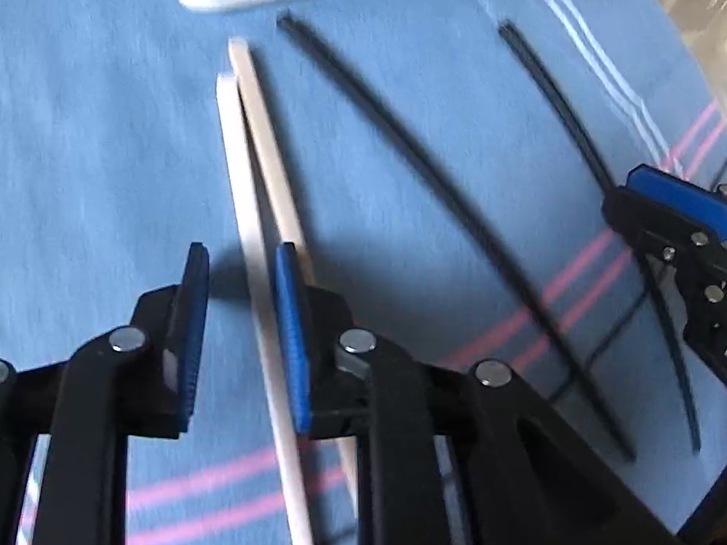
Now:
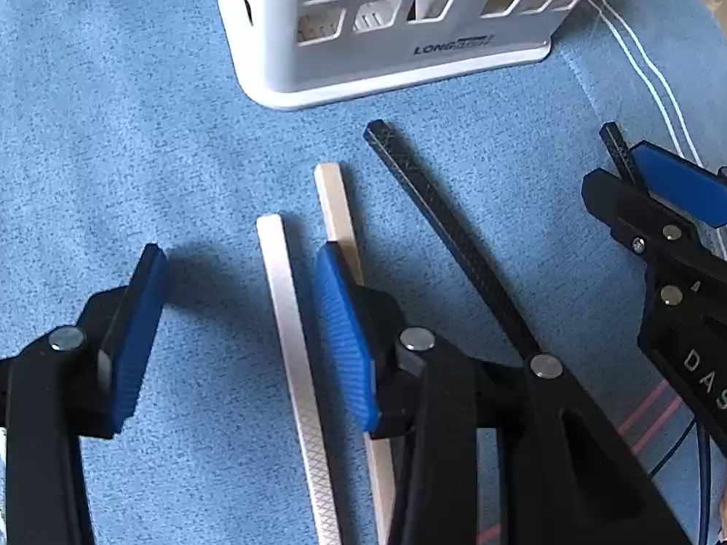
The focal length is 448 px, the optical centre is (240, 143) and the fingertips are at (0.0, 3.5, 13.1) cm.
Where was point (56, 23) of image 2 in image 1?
out of view
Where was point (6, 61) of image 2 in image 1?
out of view
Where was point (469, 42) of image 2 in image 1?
out of view
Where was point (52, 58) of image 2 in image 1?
out of view
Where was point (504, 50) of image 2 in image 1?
out of view
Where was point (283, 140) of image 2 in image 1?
[211, 29]
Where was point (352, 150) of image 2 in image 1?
[266, 36]
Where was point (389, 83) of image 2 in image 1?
out of view
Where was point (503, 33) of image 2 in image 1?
out of view
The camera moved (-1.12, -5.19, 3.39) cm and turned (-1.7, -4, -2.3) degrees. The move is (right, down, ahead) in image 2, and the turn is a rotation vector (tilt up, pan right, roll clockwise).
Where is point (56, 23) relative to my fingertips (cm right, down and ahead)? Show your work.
Match in image 1: out of view, so can't triangulate
Depth by eye: about 16.9 cm
Right of the camera: about -7.6 cm
Down from the camera: about -5.0 cm
Offset = (right, down, depth) - fingertips = (-7.6, -5.0, 16.9) - (0.0, 3.5, 13.1) = (-7.6, -8.5, 3.8) cm
Between the fingers? no
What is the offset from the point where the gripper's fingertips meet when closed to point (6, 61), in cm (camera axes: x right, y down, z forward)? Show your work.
Match in image 1: out of view, so can't triangulate
Depth by eye: about 16.2 cm
Right of the camera: about -9.5 cm
Down from the camera: about -3.3 cm
Offset = (right, down, depth) - fingertips = (-9.5, -3.3, 16.2) - (0.0, 3.5, 13.1) = (-9.5, -6.8, 3.1) cm
Between the fingers? no
